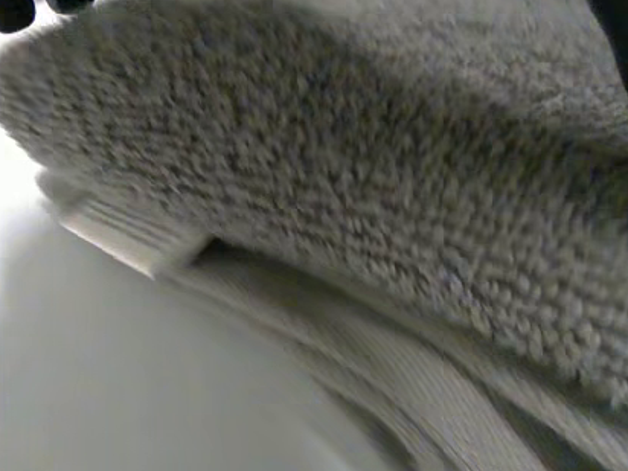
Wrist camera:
- Report the depth value at pixel (226,362).
- 26.3cm.
- At what distance from the camera does pixel (67,384) appear?
- 25.0cm.
- What's the depth of pixel (214,330) in this frame?
- 27.4cm.
- I'm checking: pixel (113,331) further than 10cm from the camera?
- Yep.
- Could you estimate how far pixel (328,453) is from the camera?
- 23.9cm.
